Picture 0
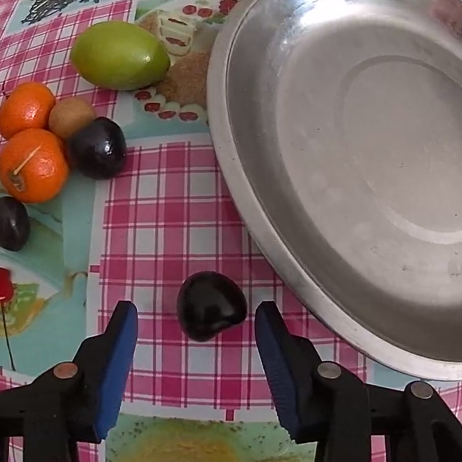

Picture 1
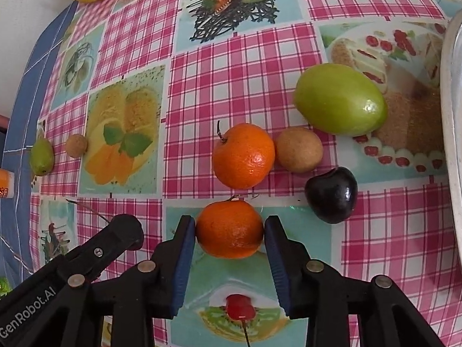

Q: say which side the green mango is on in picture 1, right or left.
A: right
